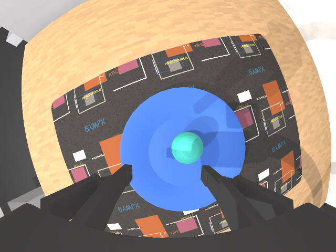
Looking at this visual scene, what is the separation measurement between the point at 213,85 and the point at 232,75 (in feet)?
0.16

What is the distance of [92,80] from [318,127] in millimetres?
621

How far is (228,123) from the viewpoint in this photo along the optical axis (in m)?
0.23

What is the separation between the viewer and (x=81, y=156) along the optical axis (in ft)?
0.80

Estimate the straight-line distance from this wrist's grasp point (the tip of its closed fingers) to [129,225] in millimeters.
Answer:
210

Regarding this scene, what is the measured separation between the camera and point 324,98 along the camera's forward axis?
0.25 meters

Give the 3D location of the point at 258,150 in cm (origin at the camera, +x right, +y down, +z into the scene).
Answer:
(18.6, 5.2, 24.6)

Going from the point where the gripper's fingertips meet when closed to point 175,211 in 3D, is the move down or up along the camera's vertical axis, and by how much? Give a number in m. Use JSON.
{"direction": "down", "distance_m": 0.121}

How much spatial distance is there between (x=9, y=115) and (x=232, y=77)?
8.761 ft

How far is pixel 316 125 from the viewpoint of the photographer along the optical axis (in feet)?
0.81

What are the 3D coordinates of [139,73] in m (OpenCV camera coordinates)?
(-0.052, -0.098, 0.243)

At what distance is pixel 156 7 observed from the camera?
0.799ft

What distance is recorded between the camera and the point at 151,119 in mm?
233

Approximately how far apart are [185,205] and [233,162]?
0.392 ft

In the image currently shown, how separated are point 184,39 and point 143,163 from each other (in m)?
0.25

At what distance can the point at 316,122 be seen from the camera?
0.815ft

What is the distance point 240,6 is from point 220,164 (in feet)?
1.35

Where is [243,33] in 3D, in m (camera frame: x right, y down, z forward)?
(0.177, -0.216, 0.246)

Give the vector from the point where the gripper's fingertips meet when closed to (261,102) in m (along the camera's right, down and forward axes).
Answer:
(0.196, -0.101, 0.099)

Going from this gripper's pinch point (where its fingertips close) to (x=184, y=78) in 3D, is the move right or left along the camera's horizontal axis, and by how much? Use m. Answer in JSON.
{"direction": "right", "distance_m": 0.031}

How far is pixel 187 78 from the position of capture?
24.4cm

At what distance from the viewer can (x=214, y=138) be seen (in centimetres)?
24.1
